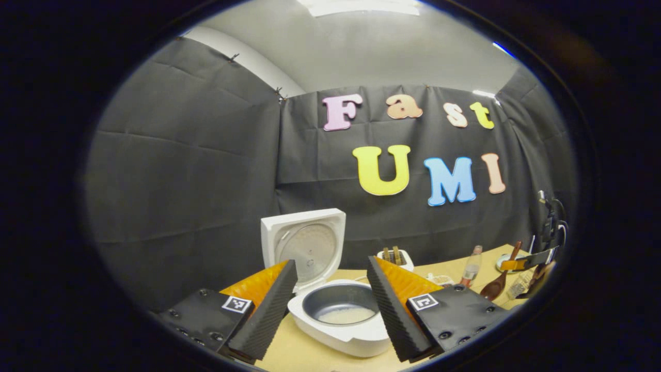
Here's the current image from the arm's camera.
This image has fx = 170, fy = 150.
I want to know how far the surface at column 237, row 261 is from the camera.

0.717 m.

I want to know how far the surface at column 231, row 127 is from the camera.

0.779 m.

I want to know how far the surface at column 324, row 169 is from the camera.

1.092 m.

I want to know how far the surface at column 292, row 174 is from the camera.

1.145 m.

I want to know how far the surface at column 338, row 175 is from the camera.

1.060 m.

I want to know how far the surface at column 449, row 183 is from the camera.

0.870 m.

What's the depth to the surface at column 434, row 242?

0.848 m from the camera.

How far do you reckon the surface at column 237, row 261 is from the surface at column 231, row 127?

The distance is about 0.864 m.

